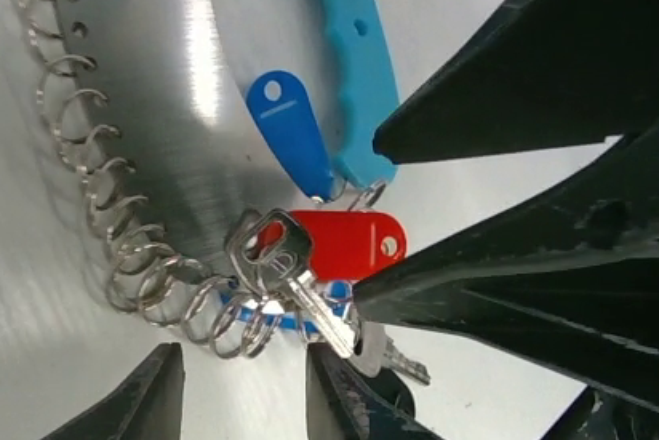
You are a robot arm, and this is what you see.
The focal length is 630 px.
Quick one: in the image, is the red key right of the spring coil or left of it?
right
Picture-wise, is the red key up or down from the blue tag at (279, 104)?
down
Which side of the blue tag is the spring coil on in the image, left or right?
left
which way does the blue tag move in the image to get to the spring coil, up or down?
down
